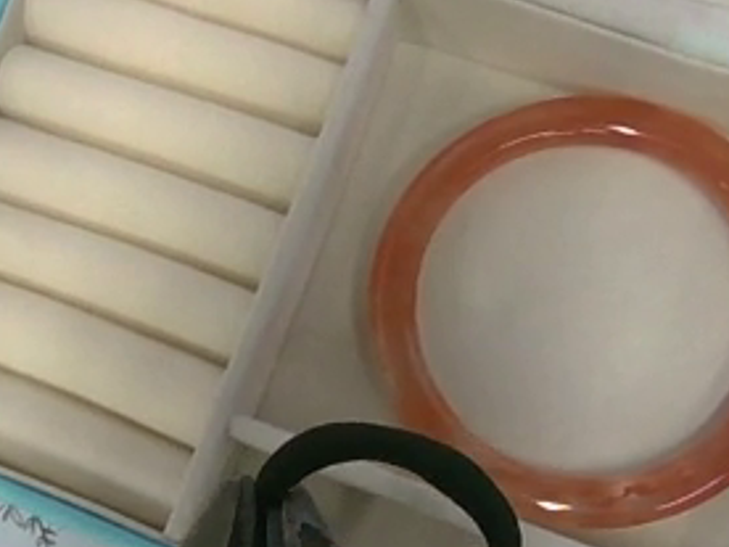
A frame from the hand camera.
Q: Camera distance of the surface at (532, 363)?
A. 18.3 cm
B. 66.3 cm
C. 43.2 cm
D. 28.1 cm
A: A
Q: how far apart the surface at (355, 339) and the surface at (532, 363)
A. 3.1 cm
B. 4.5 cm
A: A
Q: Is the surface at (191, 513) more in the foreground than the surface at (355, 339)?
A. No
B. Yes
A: B
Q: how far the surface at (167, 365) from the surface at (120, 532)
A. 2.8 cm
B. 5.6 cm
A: A
